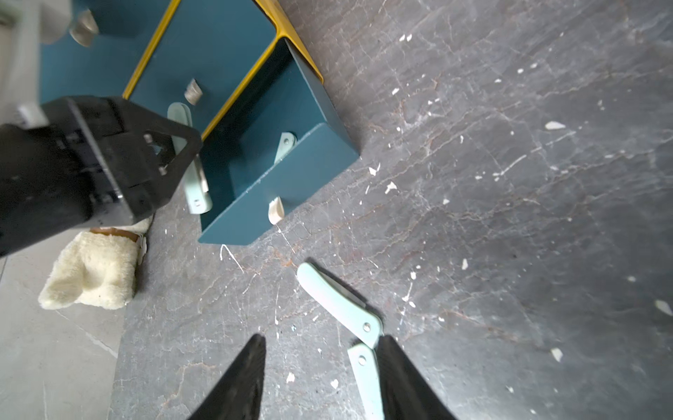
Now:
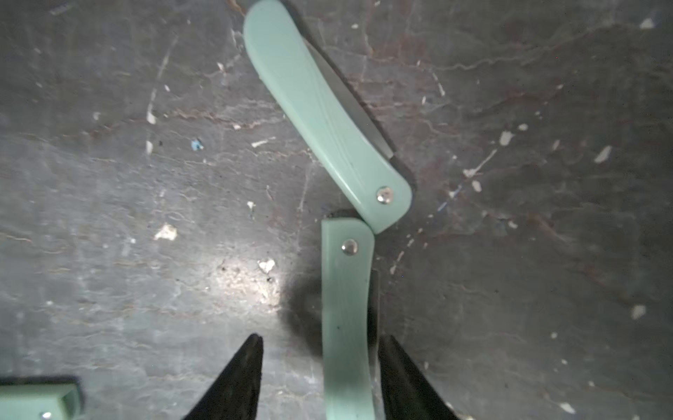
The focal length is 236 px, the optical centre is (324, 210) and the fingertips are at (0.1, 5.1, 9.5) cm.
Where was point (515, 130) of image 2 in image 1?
[415, 270]
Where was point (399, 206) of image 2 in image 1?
[374, 331]
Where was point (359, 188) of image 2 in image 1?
[355, 328]
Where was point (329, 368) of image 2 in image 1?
out of view
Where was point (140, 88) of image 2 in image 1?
[271, 310]
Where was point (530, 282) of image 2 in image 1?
[471, 353]
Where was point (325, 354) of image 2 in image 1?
out of view
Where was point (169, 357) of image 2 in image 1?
out of view
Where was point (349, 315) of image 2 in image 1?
[374, 403]
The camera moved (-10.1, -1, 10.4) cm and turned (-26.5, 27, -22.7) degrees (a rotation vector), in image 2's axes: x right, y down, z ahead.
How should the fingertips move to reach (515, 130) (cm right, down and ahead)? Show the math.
Same point in image 1: (415, 270)
Lens distortion: small
With the camera's turn undone = (415, 270) rotated by (26.5, -27, 22.7) degrees = (293, 166)
Parallax in x = 293 - 515 = -222 px
Pixels from centre = 293 - 324 = -31 px
Depth = (focal length × move right - pixels from centre × move ahead) / parallax = (236 × (-10.1) - (-31) × 10.4) / (-222) = (-2383.6 - (-322.4)) / (-222) = -2061.2 / (-222) = 9.3 cm
Right of the camera ≈ 7.6 cm
Down from the camera ≈ -3.0 cm
From the fingertips = (right, down, depth) - fingertips = (7.6, -3.0, 9.3) - (0.1, 5.1, 9.5) = (7.5, -8.1, -0.2) cm
Would the fingertips close on that exact spot? no
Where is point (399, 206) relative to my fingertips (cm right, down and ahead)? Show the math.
Same point in image 1: (374, 331)
Lens distortion: small
With the camera's turn undone = (374, 331) rotated by (26.5, -27, 22.7) degrees = (235, 203)
Parallax in x = 235 - 399 = -164 px
Pixels from centre = 235 - 324 = -89 px
Depth = (focal length × move right - pixels from centre × move ahead) / parallax = (236 × (-10.1) - (-89) × 10.4) / (-164) = (-2383.6 - (-925.6)) / (-164) = -1458 / (-164) = 8.9 cm
Right of the camera = (x - centre x) × depth / focal length = (399 - 324) × 8.9 / 236 = 2.8 cm
Down from the camera = (y - centre y) × depth / focal length = (206 - 210) × 8.9 / 236 = -0.2 cm
From the fingertips = (right, down, depth) - fingertips = (2.8, -0.2, 8.9) - (0.1, 5.1, 9.5) = (2.7, -5.3, -0.6) cm
Would the fingertips close on that exact spot? no
